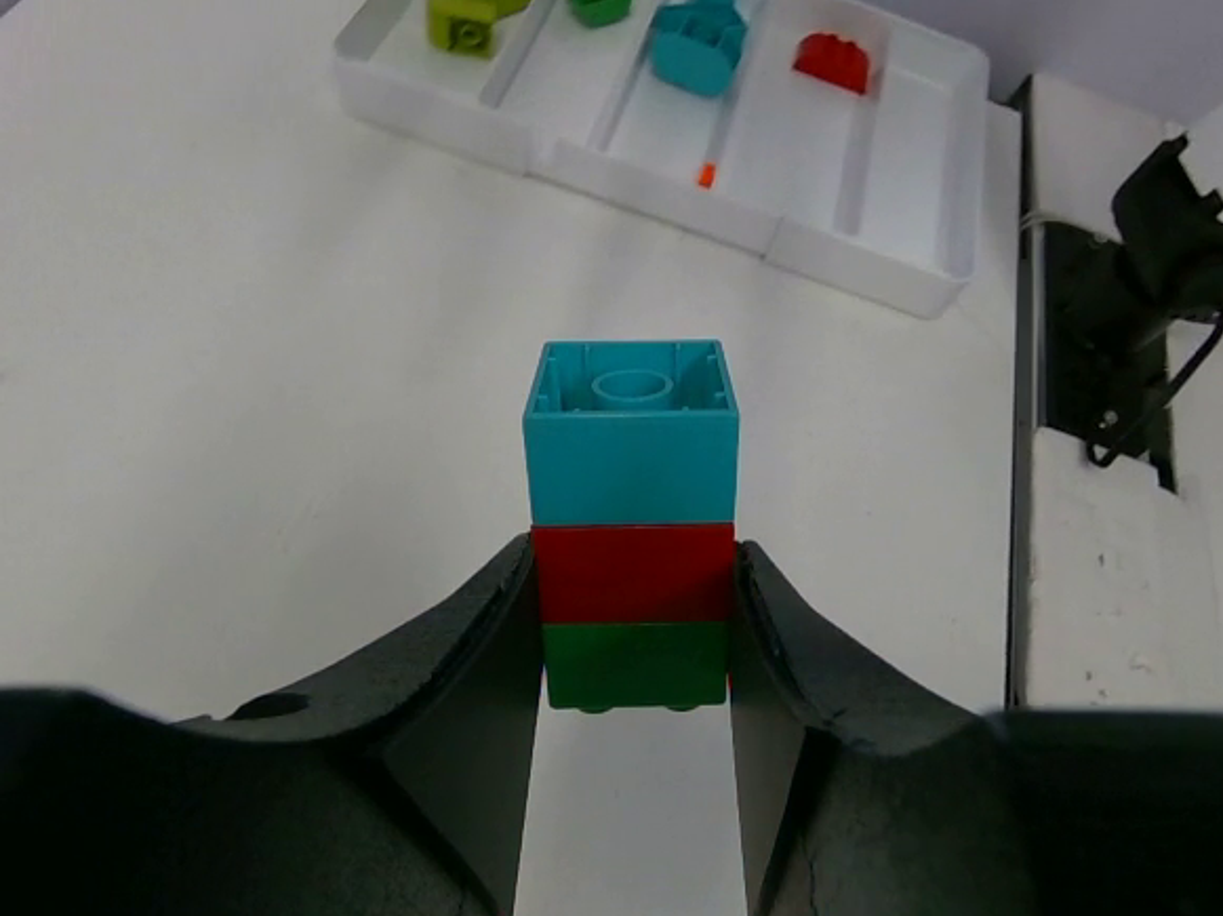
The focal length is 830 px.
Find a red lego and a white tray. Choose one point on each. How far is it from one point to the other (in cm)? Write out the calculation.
Red lego: pixel (826, 57), depth ≈ 65.5 cm
White tray: pixel (853, 190), depth ≈ 60.2 cm
Offset in the image plane ≈ 12.5 cm
Depth offset = 65.5 - 60.2 = 5.3 cm
Total distance = √(offset in the image plane² + depth offset²) = √(12.5² + 5.3²) = 13.6 cm
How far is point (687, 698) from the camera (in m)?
0.145
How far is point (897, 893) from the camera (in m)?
0.054
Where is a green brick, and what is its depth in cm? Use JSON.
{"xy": [600, 664], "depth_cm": 14.1}
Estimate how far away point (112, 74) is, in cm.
50.7
